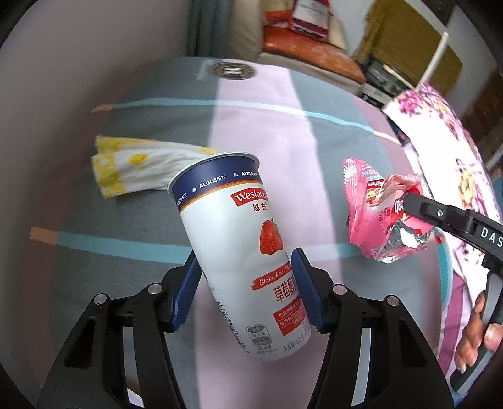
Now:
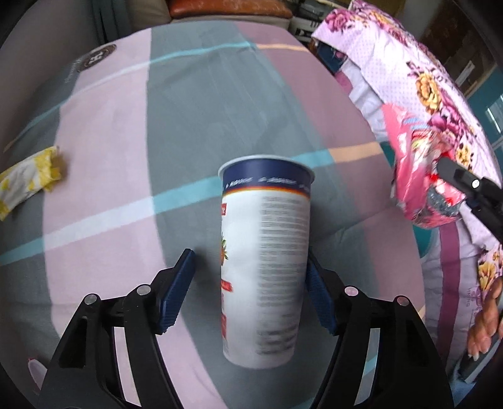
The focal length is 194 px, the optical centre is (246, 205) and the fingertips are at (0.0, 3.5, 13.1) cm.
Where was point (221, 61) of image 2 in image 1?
[359, 141]
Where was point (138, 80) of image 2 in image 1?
[305, 129]
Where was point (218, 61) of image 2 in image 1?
[358, 141]
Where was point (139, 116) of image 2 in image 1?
[316, 169]
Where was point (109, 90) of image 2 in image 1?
[276, 123]
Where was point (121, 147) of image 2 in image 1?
[305, 191]
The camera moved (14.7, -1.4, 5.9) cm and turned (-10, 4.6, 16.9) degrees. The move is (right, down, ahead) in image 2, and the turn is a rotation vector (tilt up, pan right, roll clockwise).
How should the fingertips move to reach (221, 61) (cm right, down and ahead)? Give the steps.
Same point in image 1: (359, 141)
Lens distortion: too large to triangulate
Depth ≈ 18.9 cm
Right of the camera ≈ -3.1 cm
Down from the camera ≈ -17.7 cm
From the fingertips = (right, down, depth) - fingertips = (-3.1, -17.7, 18.9) - (0.0, 3.5, 13.1) = (-3.1, -21.2, 5.8) cm
Between the fingers? no
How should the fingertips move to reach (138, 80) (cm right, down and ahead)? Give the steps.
Same point in image 1: (305, 129)
Lens distortion: too large to triangulate
Depth ≈ 16.6 cm
Right of the camera ≈ -12.7 cm
Down from the camera ≈ -14.6 cm
From the fingertips = (right, down, depth) - fingertips = (-12.7, -14.6, 16.6) - (0.0, 3.5, 13.1) = (-12.7, -18.1, 3.5) cm
Between the fingers? no
